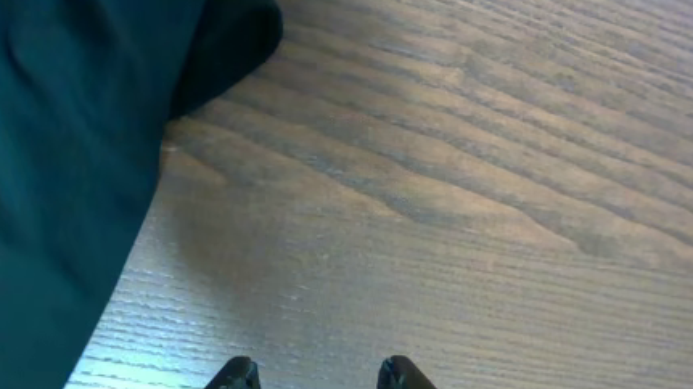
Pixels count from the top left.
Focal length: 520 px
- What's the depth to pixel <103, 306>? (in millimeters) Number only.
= 187
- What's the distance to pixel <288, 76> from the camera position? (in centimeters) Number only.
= 21.4
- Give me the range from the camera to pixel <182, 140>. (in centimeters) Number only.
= 20.1
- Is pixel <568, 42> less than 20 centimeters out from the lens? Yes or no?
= No
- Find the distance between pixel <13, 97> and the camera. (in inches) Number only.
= 6.4
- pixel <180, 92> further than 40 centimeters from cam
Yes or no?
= No
